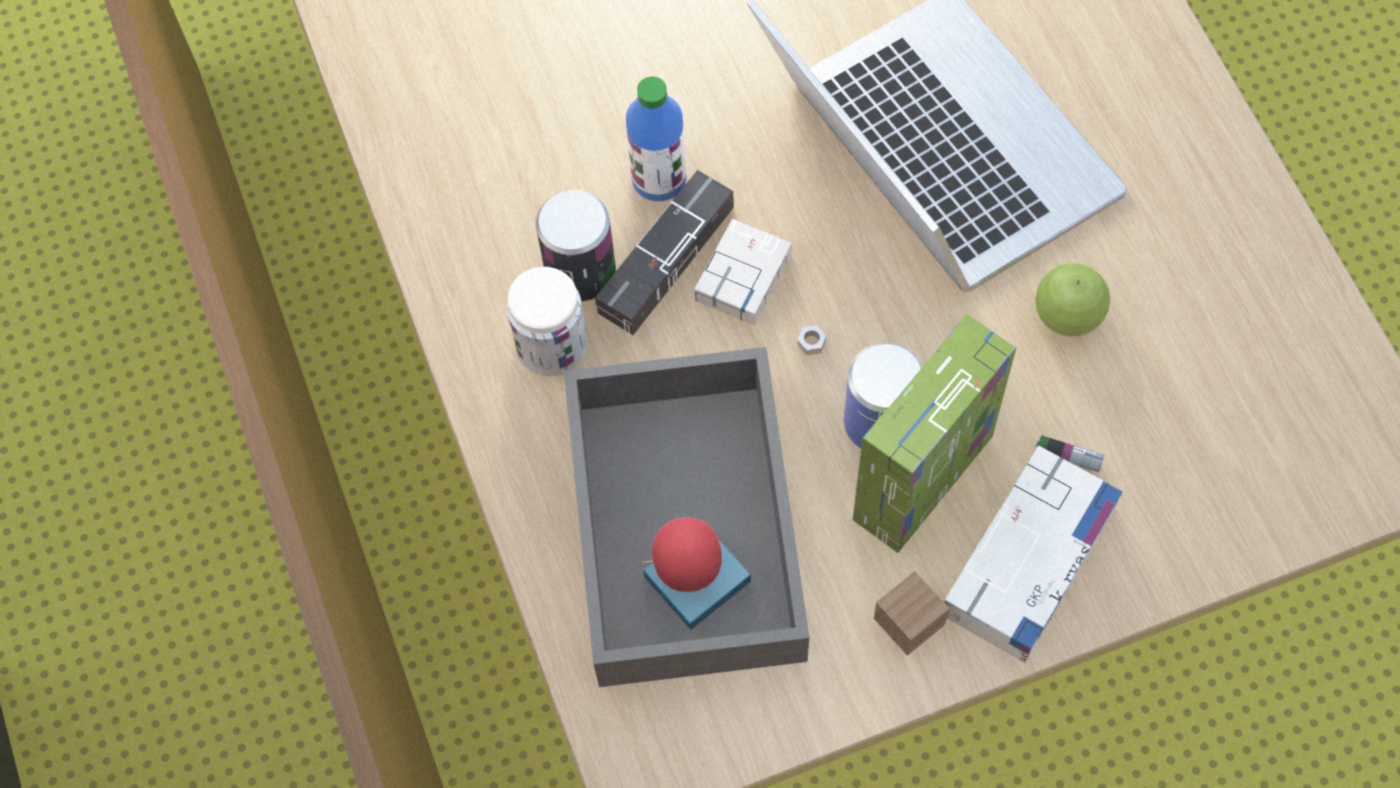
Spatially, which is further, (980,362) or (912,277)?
(912,277)

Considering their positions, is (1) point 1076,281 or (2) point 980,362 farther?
(1) point 1076,281

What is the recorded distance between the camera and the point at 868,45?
2219 millimetres

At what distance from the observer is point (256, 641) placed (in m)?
2.690

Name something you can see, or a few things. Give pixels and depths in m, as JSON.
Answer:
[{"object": "can", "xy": [577, 240], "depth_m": 2.015}, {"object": "box", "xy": [743, 272], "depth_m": 2.089}]

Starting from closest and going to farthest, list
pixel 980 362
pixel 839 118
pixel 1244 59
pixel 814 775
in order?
pixel 980 362
pixel 839 118
pixel 814 775
pixel 1244 59

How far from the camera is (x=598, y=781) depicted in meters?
1.899

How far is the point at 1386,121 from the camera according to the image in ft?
9.784

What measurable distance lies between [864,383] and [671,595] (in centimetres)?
27.4

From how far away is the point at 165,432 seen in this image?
282.0cm

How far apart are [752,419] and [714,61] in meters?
0.431

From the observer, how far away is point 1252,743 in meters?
2.602

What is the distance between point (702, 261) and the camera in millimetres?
2126

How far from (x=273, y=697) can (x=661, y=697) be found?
0.899 meters

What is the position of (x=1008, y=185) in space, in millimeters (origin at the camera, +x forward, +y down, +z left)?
(2142, -219, -324)

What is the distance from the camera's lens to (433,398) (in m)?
2.832

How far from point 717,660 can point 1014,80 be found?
730mm

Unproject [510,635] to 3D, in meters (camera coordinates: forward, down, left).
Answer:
(2.685, 0.318, 0.249)
